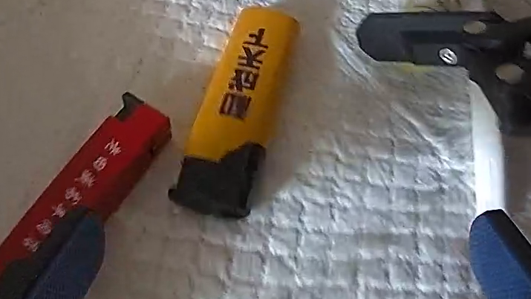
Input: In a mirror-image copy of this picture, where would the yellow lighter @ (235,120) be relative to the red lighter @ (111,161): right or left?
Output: left
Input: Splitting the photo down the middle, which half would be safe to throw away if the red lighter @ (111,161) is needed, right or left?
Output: right
